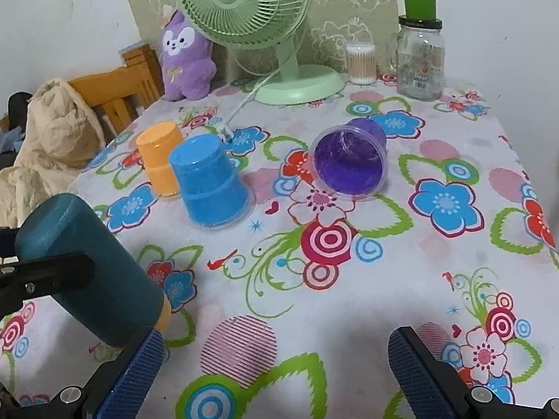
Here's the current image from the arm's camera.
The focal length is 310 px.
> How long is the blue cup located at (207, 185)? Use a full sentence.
Measured along its longest side, the blue cup located at (207, 185) is about 9.6 centimetres.
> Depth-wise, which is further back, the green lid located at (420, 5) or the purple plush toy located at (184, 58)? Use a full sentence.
Of the green lid located at (420, 5) and the purple plush toy located at (184, 58), the camera is farther from the purple plush toy.
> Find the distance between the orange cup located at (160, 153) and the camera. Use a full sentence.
The orange cup located at (160, 153) sits 31.6 centimetres from the camera.
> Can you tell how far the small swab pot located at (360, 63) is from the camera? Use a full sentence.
From where the picture was taken, the small swab pot located at (360, 63) is about 47.1 centimetres away.
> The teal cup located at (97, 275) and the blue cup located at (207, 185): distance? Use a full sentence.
The 3D distance between the teal cup located at (97, 275) and the blue cup located at (207, 185) comes to 15.0 centimetres.
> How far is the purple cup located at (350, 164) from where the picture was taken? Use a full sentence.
Along the camera's viewing axis, the purple cup located at (350, 164) is 31.5 centimetres out.
